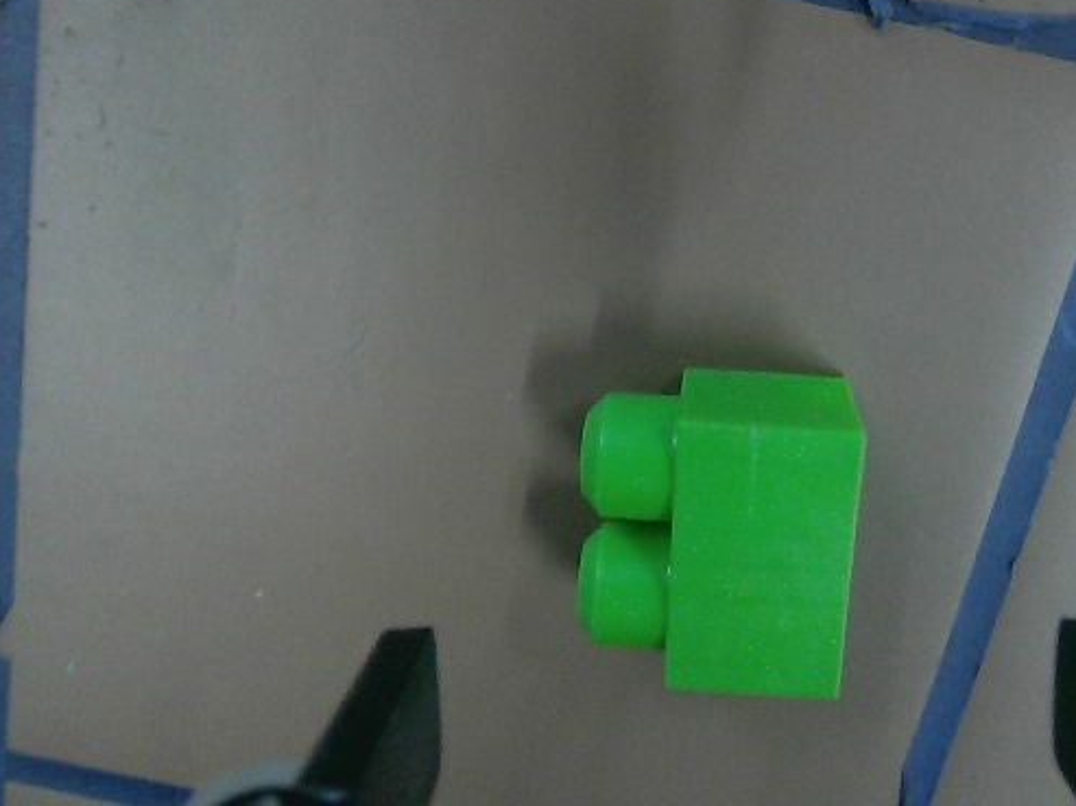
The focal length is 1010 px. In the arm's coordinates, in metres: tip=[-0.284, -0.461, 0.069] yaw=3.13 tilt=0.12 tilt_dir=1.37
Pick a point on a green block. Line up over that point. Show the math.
Green block: pixel (738, 560)
Where the gripper would land: (732, 528)
Gap right in the image ≈ 0.002 m
Gap up in the image ≈ -0.007 m
Image right, in the arm's axes = (cos(yaw), sin(yaw)) = (cos(3.13), sin(3.13)) = (-1.000, 0.012)
Image up, in the arm's axes = (-sin(yaw), cos(yaw)) = (-0.012, -1.000)
Move = gap right × image right + gap up × image up = 0.002 × (-1.000, 0.012) + (-0.007) × (-0.012, -1.000) = (-0.002, 0.007) m
New position = tip + move = (-0.284, -0.461) + (-0.002, 0.007) = (-0.286, -0.454) m
Distance to move = √((-0.002)² + 0.007²) = 0.007 m
Lined up already (within 0.02 m)? 0.007 < 0.02, so yes
